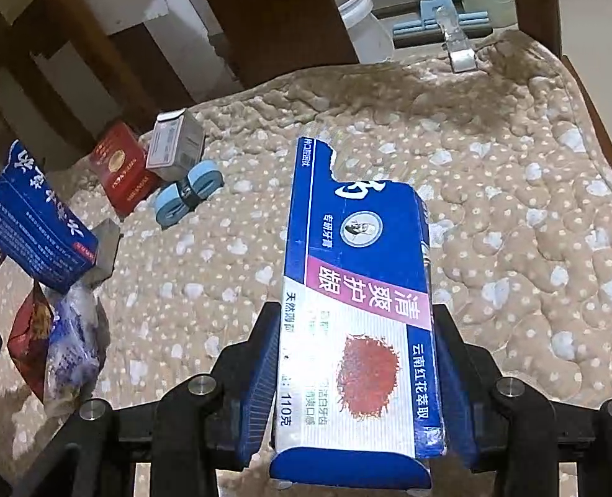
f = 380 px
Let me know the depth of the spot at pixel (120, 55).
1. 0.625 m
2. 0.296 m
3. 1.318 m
2

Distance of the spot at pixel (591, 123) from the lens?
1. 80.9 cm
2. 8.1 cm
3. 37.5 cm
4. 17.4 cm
4

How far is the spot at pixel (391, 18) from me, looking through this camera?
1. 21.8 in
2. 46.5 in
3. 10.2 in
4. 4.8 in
2

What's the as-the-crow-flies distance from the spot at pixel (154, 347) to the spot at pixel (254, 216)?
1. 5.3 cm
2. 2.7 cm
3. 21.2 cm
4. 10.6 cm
4

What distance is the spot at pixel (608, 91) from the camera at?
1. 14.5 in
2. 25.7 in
2

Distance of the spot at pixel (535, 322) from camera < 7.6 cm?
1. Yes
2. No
2

